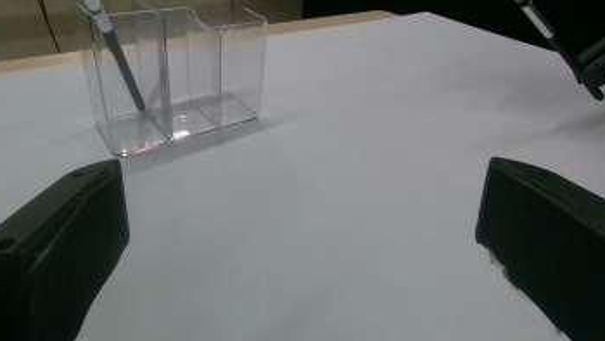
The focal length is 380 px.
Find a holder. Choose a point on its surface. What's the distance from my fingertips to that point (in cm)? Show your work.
Where the fingertips would meet: pixel (295, 173), depth ≈ 11.4 cm
Holder: pixel (191, 33), depth ≈ 25.0 cm
Forward = object depth - fingertip depth = 25.0 - 11.4 = 13.6 cm
Right of the fingertips ≈ -5.8 cm
Down from the fingertips ≈ -8.4 cm
Total distance = √(forward² + right² + down²) = √(13.6² + (-5.8)² + (-8.4)²) = 17.0 cm
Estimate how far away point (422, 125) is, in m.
0.342
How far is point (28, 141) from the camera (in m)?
0.280
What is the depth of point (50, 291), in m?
0.061
